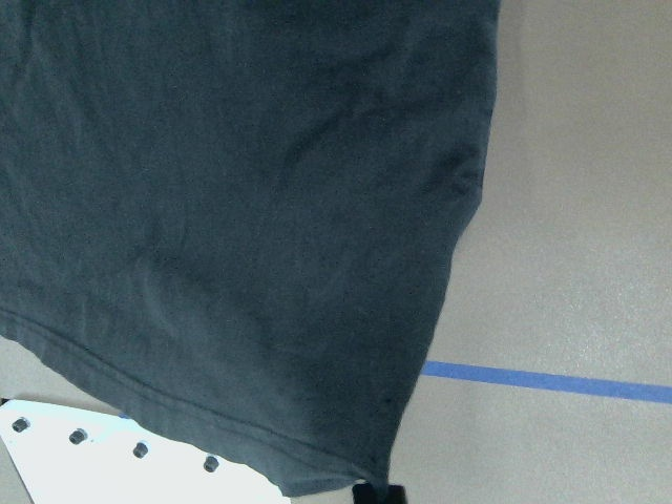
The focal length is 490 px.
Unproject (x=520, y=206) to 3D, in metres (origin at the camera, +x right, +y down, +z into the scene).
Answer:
(0.083, -0.020, 0.221)

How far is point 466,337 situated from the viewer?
256mm

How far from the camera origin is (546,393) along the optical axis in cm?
25.5

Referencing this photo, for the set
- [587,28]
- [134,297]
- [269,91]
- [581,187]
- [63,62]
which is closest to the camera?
[587,28]

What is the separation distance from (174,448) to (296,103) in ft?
0.860

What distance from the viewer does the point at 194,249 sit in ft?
0.911

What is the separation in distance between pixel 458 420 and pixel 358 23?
0.216 m

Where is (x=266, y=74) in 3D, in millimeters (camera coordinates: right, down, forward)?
(-33, -83, 228)

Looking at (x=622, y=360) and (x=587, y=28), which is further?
(x=622, y=360)

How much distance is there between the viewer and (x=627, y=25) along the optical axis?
0.183m

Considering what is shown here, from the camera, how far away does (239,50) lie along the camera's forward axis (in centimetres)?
22.7

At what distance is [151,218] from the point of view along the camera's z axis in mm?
282

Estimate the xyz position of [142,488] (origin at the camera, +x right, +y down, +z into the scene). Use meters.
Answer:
(-0.152, 0.186, 0.377)

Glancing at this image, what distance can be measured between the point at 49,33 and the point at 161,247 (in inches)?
4.96

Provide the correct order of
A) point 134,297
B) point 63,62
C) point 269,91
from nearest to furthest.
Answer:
point 269,91
point 63,62
point 134,297

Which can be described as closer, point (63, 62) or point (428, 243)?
point (428, 243)

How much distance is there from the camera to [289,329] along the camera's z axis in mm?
266

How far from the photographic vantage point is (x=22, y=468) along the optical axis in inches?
16.70

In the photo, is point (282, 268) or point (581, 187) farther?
point (282, 268)

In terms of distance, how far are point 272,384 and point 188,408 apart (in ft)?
0.223

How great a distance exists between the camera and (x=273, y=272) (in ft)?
0.870

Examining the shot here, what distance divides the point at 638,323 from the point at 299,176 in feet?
0.579

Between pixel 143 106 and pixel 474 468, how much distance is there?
0.914ft
